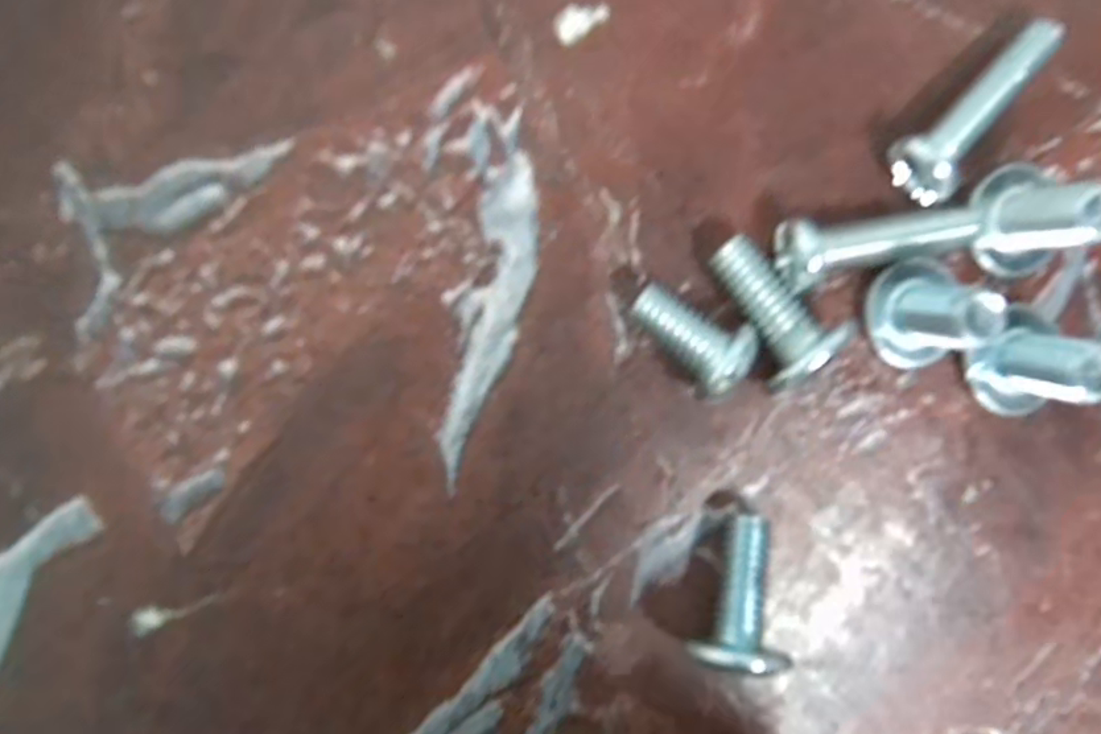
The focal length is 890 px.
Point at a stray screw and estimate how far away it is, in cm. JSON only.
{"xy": [721, 353], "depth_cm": 9.3}
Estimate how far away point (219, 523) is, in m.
0.095
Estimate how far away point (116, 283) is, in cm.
9.1
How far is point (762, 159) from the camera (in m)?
0.098
